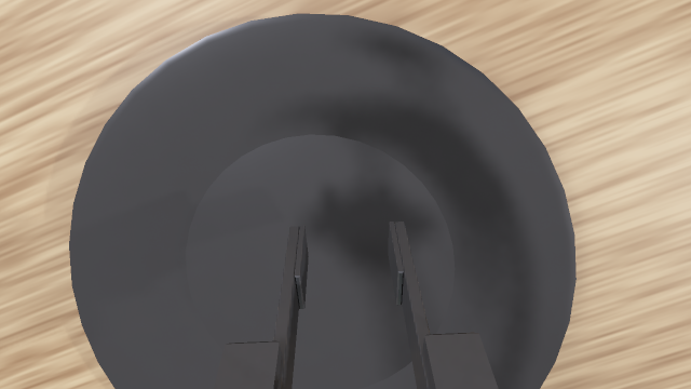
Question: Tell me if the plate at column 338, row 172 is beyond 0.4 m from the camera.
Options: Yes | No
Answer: No

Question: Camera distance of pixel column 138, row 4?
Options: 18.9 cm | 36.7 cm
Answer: 18.9 cm

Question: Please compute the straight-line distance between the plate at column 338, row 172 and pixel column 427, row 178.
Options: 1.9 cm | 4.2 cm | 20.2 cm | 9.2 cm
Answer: 4.2 cm

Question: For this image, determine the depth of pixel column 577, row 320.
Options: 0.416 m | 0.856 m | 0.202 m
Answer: 0.202 m

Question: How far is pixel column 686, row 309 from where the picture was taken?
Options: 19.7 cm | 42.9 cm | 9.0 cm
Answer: 19.7 cm

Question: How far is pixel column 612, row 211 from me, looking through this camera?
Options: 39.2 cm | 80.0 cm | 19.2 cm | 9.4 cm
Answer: 19.2 cm

